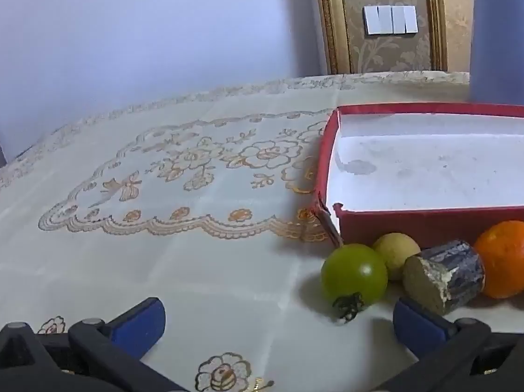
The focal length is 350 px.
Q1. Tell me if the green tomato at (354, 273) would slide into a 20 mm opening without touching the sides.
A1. no

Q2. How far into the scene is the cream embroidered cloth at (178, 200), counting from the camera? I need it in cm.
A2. It's 30 cm away.

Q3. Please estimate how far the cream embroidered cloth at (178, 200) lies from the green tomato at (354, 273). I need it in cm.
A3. It's about 19 cm.

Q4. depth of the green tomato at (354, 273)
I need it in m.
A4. Estimated at 0.16 m.

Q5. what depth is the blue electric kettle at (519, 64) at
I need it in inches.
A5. 13 in from the camera.

